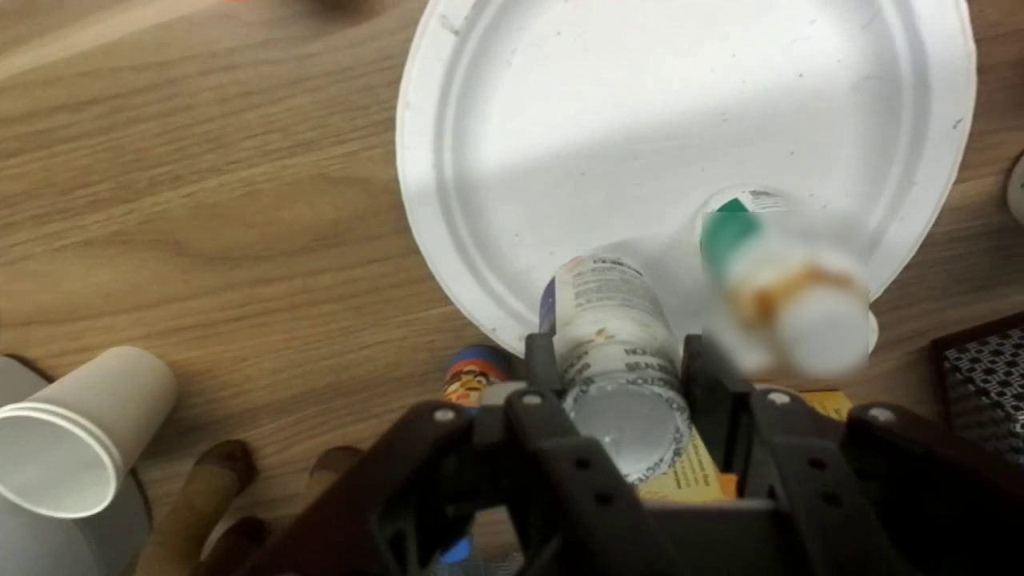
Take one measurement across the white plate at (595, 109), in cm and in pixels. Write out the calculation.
Actual size ≈ 21.7 cm
Edge pixels: (399, 176), (954, 176)
Size in pixels = 954 − 399 = 555 px
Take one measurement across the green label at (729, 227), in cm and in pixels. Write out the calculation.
Actual size ≈ 2.6 cm
Edge pixels: (703, 261), (746, 207)
Size in pixels = √((746 − 703)² + (261 − 207)²) = 69 px
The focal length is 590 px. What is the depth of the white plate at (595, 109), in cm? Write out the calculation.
Distance = focal length × actual size / size in pixels = 590 × 21.7 / 555 = 23.1 cm
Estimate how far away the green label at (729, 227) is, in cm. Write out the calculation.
Distance = focal length × actual size / size in pixels = 590 × 2.6 / 69 = 22.2 cm
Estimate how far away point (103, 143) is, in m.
0.261
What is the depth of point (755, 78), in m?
0.234
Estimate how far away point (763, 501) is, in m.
0.100
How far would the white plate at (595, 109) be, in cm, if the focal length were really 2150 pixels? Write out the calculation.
Distance = focal length × actual size / size in pixels = 2150 × 21.7 / 555 = 84.1 cm
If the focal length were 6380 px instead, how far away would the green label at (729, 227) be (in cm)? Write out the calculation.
Distance = focal length × actual size / size in pixels = 6380 × 2.6 / 69 = 240.4 cm
